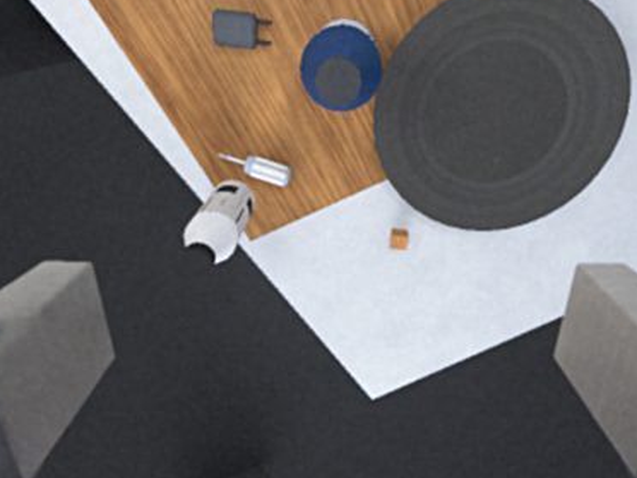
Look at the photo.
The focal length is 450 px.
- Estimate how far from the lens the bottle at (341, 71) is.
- 11.3 inches
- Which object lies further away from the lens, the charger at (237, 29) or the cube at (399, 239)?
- The cube
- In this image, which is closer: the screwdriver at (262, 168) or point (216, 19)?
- Point (216, 19)
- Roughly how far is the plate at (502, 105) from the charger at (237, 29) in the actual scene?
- 11.0 inches
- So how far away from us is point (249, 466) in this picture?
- 73.5 inches
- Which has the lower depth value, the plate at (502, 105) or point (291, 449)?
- The plate at (502, 105)
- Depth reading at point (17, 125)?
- 48.8 inches
